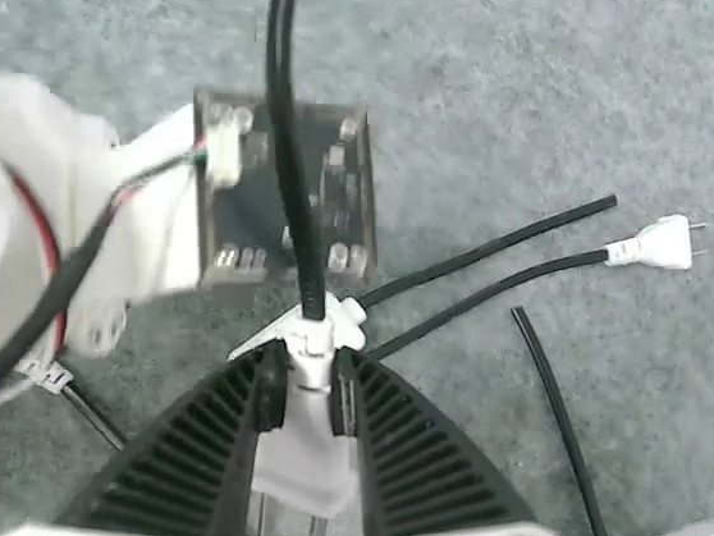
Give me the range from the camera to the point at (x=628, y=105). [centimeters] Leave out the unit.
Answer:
28.4
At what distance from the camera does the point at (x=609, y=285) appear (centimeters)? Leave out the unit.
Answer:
26.6
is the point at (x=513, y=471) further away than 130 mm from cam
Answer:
Yes.
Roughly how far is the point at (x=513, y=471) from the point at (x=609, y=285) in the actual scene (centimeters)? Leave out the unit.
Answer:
9.4
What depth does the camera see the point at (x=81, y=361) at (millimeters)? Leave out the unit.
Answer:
231
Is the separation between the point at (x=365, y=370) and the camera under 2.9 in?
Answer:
No.
